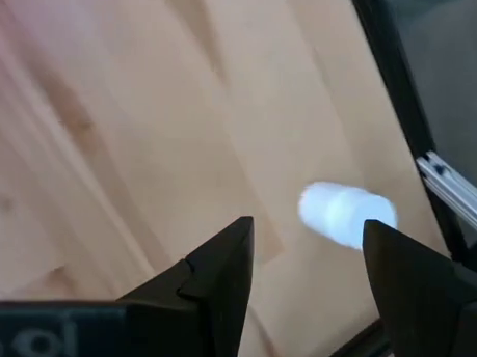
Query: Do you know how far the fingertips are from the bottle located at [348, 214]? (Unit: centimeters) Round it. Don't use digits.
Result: Eleven centimetres
